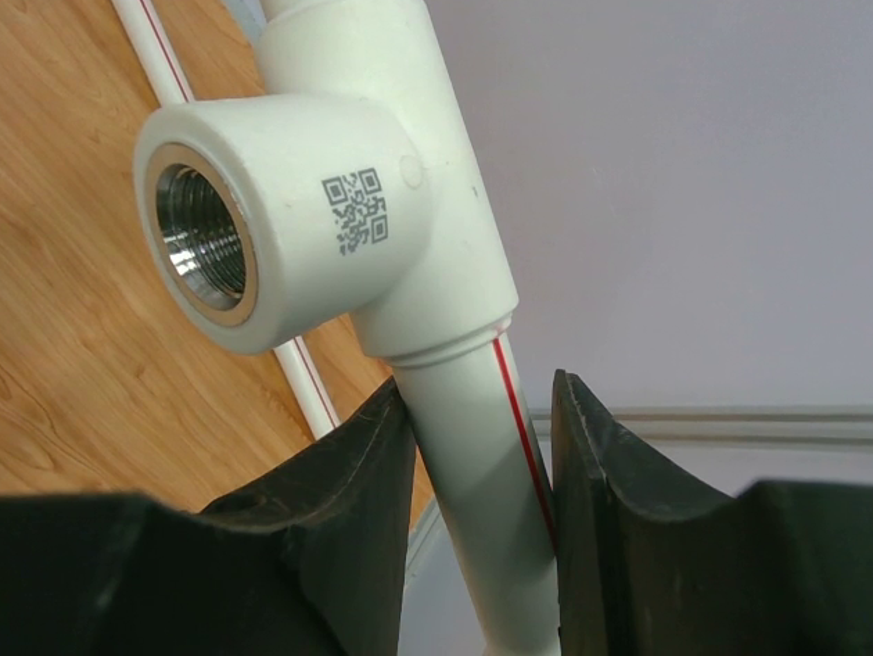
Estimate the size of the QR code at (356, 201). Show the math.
True size: about 1.1 cm
Opposite edges: (349, 174), (367, 244)
Size in the image = sqrt((367 - 349)^2 + (244 - 174)^2) = 72 px
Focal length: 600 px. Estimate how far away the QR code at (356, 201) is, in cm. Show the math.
Depth = focal length * true size / size in the image = 600 * 1.1 / 72 = 9.2 cm
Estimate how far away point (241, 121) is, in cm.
8.5
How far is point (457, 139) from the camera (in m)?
0.111
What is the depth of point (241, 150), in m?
0.082
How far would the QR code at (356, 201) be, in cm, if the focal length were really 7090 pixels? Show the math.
Depth = focal length * true size / size in the image = 7090 * 1.1 / 72 = 108.3 cm
